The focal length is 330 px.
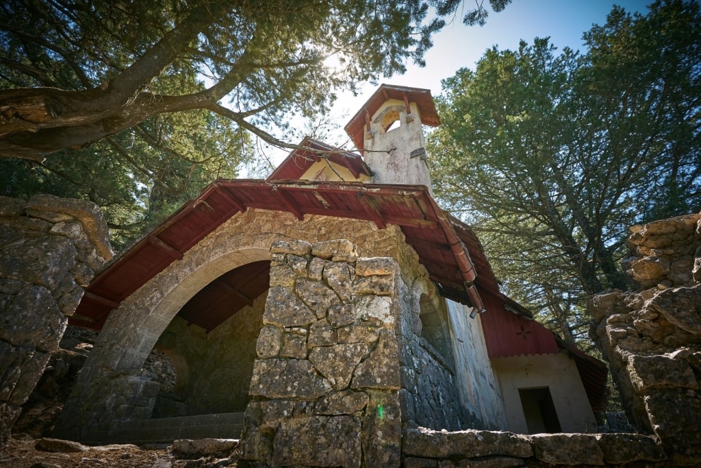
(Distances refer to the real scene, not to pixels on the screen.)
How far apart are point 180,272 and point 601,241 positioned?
32.4 ft

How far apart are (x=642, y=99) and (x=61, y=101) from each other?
11.5m

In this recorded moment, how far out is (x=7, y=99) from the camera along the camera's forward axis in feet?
10.4

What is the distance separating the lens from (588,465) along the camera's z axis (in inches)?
87.4

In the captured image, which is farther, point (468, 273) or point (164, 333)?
point (164, 333)

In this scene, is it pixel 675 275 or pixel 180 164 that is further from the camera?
pixel 180 164

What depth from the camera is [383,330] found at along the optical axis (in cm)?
242

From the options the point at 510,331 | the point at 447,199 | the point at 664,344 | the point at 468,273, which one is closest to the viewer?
the point at 664,344

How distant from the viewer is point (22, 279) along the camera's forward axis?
246 centimetres

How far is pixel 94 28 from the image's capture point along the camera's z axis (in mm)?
5016

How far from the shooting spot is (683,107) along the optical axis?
7906 millimetres

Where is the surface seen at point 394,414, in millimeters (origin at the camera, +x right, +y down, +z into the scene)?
(293, 1199, 2215)

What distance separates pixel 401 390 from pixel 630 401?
6.35 ft

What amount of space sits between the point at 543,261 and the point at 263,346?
9.37 meters

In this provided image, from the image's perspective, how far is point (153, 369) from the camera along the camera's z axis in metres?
10.3

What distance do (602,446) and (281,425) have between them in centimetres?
218

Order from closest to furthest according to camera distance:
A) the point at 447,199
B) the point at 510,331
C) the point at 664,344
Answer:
1. the point at 664,344
2. the point at 510,331
3. the point at 447,199

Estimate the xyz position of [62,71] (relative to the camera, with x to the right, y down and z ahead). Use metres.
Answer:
(-5.24, -2.95, 6.07)

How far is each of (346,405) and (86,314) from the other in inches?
280

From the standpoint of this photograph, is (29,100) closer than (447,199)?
Yes

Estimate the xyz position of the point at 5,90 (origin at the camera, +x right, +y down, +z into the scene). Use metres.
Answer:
(-3.26, -1.36, 3.15)

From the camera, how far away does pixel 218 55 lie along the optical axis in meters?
5.48

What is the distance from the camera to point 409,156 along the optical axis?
793 cm
